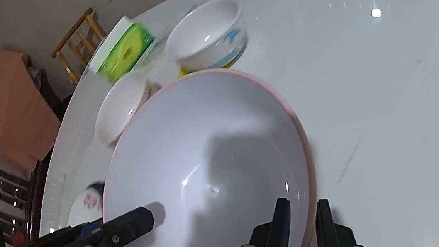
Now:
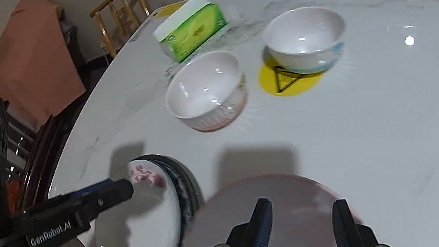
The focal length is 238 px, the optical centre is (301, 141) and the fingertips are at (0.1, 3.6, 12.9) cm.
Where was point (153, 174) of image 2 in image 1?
[98, 199]
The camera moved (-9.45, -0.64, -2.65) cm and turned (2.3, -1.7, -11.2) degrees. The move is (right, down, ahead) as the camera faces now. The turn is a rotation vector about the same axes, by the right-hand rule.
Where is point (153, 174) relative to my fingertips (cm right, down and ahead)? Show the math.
Same point in image 1: (98, 199)
Lens distortion: too large to triangulate
Depth by eye ≈ 26.6 cm
Right of the camera ≈ -19.5 cm
Down from the camera ≈ 4.3 cm
Offset = (right, down, depth) − fingertips = (-19.5, 4.3, 26.6) − (0.1, 3.6, 12.9) = (-19.6, 0.7, 13.7) cm
Is that point where the fingertips would close? no
